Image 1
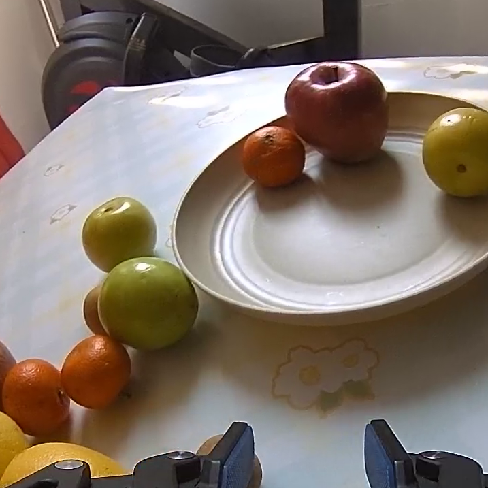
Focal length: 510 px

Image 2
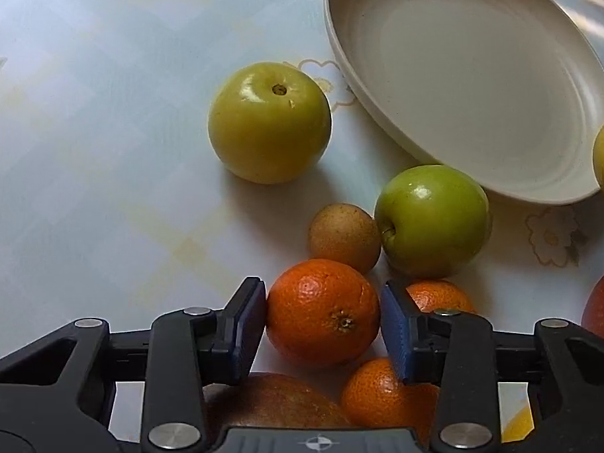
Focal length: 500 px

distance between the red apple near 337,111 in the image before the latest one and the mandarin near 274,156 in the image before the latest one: 4.7 centimeters
